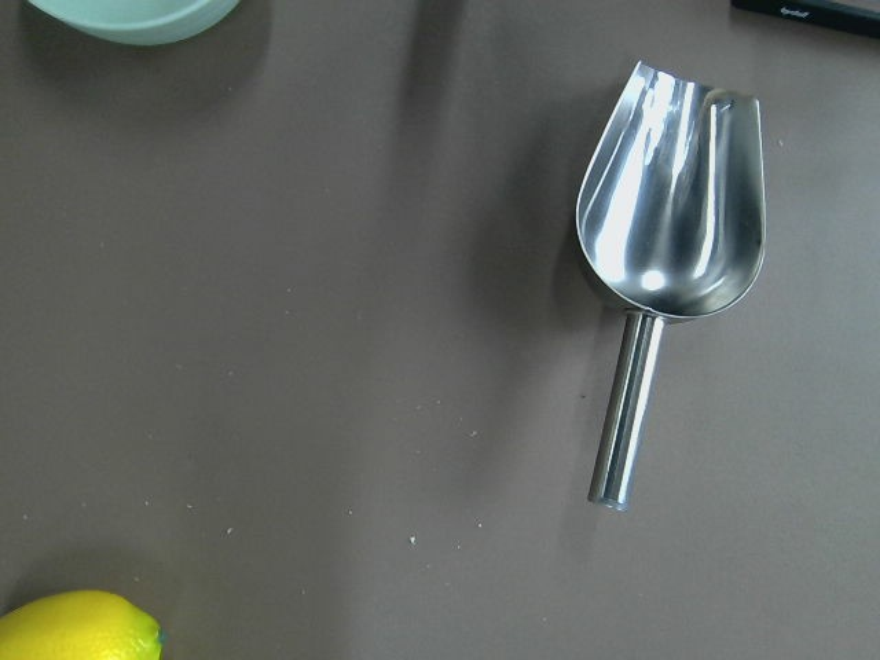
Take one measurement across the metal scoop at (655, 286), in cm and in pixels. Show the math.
True size ≈ 7.7 cm
Opposite edges: (597, 286), (751, 286)
Apparent size = 751 - 597 = 154 px
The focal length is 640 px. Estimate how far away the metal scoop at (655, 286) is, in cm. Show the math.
Depth = focal length · true size / apparent size = 640 · 7.7 / 154 = 32.0 cm
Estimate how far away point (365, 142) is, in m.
0.349
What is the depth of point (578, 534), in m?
0.346
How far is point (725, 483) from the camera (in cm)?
35.1
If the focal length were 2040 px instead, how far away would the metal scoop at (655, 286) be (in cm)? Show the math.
Depth = focal length · true size / apparent size = 2040 · 7.7 / 154 = 102.0 cm
